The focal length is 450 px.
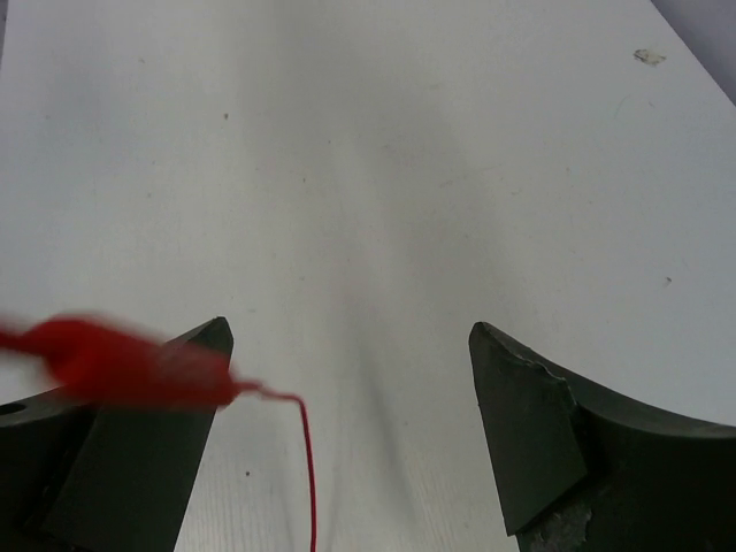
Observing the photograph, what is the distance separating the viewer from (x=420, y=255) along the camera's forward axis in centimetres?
36.2

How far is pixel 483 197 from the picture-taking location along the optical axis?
15.27 inches

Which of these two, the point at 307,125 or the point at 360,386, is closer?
the point at 360,386

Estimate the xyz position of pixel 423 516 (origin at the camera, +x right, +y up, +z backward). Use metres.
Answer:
(0.035, -0.148, -0.283)

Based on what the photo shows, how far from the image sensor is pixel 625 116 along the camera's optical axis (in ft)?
1.42

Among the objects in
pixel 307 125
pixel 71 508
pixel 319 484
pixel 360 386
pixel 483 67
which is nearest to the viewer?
pixel 71 508

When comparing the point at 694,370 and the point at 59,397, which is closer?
the point at 59,397

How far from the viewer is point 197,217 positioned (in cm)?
37.1

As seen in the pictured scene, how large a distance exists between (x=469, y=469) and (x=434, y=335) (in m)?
0.10

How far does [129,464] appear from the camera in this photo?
8.8cm

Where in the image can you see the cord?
(116, 362)

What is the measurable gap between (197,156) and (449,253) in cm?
23.7

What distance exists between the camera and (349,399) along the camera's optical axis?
1.025ft

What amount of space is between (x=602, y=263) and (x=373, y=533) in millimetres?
267

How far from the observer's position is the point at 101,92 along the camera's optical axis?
16.82 inches

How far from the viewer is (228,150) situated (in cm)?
40.2

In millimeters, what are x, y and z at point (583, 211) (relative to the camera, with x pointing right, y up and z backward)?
(185, 62, -385)

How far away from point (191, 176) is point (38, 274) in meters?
0.14
